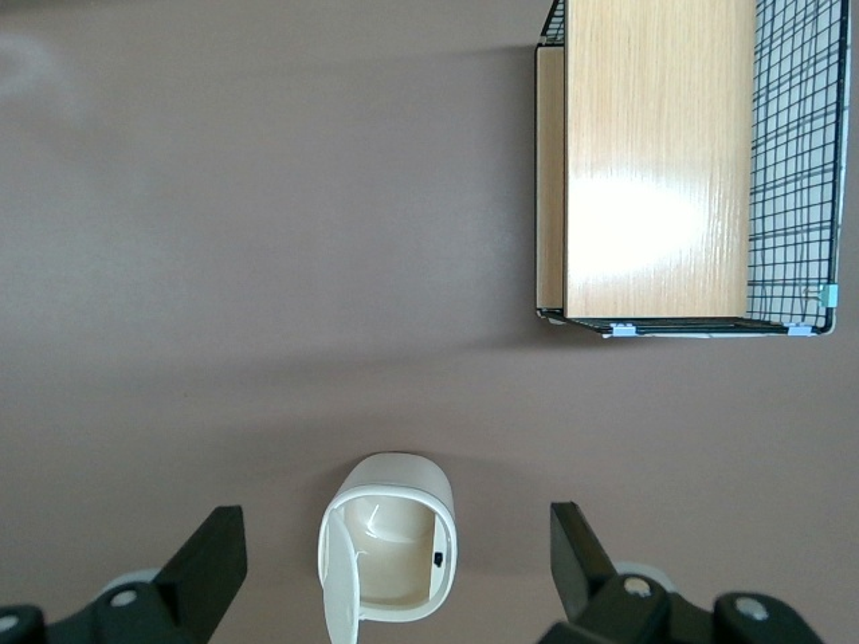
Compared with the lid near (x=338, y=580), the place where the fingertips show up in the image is higher.
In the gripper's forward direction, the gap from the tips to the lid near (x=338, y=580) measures 30.1 cm.
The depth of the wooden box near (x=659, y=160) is 44.2 cm.
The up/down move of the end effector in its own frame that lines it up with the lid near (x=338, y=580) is 22.9 cm down.
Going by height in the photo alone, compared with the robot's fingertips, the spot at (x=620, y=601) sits lower.
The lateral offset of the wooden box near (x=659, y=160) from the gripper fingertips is 20.1 cm to the right.
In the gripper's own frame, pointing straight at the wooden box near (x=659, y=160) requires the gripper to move up.
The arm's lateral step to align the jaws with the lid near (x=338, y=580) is 8.3 cm to the left.
